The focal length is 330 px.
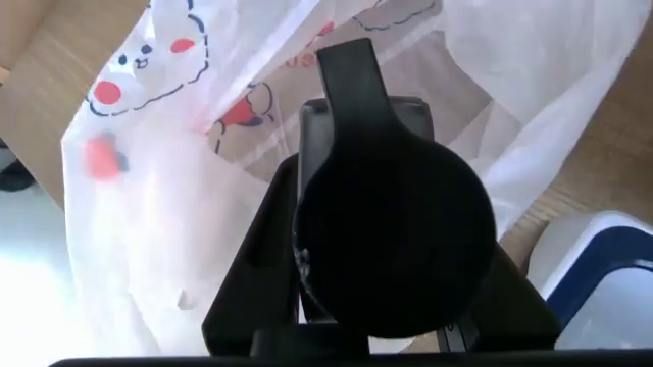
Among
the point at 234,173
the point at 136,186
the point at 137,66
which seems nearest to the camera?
the point at 137,66

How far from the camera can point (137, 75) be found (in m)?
0.151

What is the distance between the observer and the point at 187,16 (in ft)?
0.457

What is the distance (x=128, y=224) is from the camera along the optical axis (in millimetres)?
191

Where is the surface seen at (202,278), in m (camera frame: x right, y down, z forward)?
(-0.080, 0.063, 0.214)

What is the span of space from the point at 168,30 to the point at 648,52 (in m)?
0.247

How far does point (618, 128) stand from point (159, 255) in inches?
10.72

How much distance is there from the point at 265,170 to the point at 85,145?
10.8 cm

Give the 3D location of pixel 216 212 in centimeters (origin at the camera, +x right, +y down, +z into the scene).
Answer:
(-7.6, 2.2, 23.2)

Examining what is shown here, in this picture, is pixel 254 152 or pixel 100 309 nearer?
pixel 100 309

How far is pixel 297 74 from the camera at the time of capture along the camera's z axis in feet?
0.803

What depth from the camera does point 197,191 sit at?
22.6 centimetres

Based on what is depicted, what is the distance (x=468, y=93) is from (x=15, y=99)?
489mm

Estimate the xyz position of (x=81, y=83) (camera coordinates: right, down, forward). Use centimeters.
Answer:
(-25.7, -10.4, 34.4)

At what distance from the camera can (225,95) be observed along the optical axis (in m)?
0.186

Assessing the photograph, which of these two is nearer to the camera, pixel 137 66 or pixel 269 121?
pixel 137 66

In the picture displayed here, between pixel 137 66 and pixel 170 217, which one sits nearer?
pixel 137 66

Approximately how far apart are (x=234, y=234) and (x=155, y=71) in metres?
0.115

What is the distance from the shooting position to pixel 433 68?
20.8 centimetres

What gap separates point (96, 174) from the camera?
0.172m

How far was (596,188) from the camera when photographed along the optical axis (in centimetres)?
17.0

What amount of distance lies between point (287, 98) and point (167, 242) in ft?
0.422

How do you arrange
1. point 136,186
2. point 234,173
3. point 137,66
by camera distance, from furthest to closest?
point 234,173
point 136,186
point 137,66
